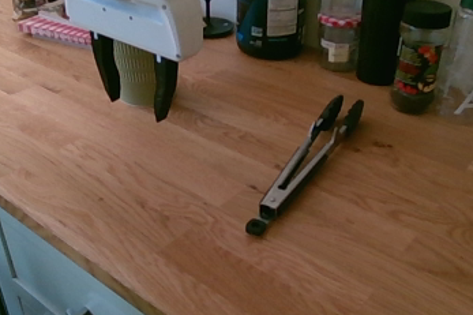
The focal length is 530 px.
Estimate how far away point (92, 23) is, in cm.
65.5
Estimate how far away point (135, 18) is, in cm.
60.4
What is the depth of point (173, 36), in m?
0.57
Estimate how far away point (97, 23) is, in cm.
64.9
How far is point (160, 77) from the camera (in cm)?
63.1
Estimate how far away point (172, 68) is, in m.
0.64
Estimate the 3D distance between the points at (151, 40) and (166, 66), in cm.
3.8
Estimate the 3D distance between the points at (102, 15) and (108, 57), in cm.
6.3
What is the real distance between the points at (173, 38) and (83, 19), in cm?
15.3
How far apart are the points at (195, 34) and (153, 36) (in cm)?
4.9
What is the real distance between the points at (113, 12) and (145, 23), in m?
0.05
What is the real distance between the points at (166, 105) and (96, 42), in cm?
12.3
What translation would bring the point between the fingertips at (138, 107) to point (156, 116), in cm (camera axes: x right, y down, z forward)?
2.8, 1.4, -3.2
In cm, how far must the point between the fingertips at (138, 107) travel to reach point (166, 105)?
5.3
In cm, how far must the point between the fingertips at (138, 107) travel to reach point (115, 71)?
5.6
